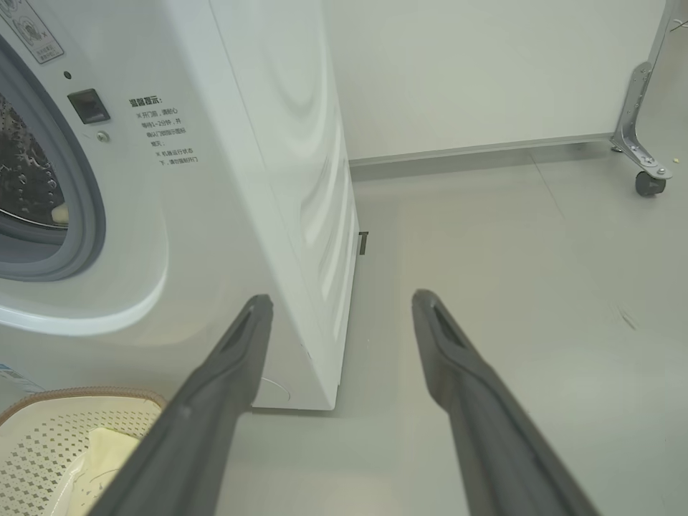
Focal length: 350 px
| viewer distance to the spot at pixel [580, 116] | 81 cm |
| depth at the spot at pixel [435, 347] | 9 cm |
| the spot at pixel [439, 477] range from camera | 44 cm |
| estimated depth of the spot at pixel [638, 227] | 69 cm |
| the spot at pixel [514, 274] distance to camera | 66 cm |
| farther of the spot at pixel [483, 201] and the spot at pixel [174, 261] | The spot at pixel [483, 201] |
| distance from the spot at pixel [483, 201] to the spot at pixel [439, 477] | 60 cm |
